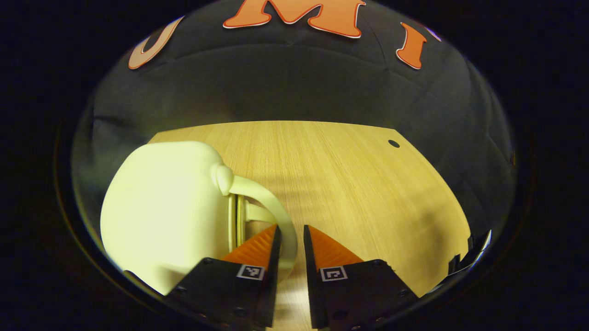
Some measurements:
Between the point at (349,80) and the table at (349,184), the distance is 0.365 m.
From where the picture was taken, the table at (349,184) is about 0.331 m away.
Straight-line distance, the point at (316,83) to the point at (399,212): 0.456 m.
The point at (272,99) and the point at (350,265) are 0.462 m apart.
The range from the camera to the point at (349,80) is 0.364 m.
